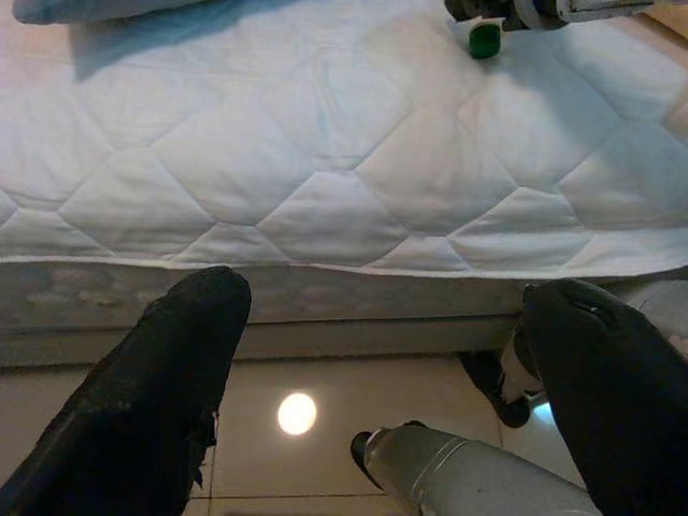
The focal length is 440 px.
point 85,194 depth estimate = 0.413 meters
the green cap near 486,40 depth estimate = 0.394 meters
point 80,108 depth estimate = 0.408 meters
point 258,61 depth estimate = 0.415 meters
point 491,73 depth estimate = 0.400 meters
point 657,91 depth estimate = 0.385 meters
